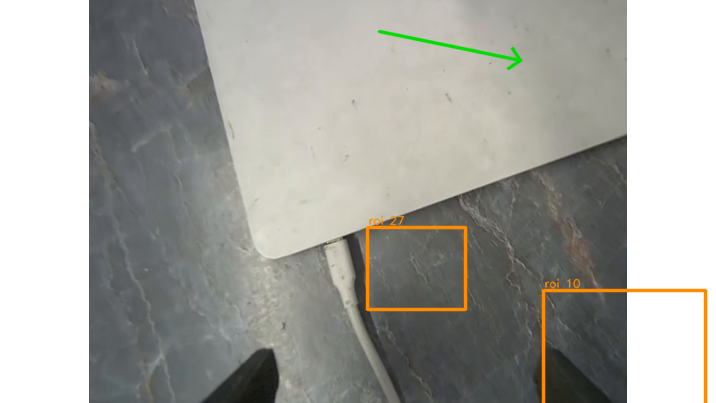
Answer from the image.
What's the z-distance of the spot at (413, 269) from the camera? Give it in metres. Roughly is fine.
0.15 m
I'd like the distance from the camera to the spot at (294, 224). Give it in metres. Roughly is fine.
0.15 m
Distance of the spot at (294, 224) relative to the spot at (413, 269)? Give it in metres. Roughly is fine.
0.06 m
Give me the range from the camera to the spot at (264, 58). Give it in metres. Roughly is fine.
0.16 m
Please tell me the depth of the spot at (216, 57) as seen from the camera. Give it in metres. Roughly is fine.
0.16 m
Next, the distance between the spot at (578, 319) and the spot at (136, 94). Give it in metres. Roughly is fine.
0.24 m
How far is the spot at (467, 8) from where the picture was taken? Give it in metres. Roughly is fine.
0.15 m
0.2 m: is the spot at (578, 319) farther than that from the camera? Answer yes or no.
no
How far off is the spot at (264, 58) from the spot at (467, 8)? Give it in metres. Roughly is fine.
0.10 m
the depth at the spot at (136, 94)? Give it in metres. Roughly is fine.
0.18 m
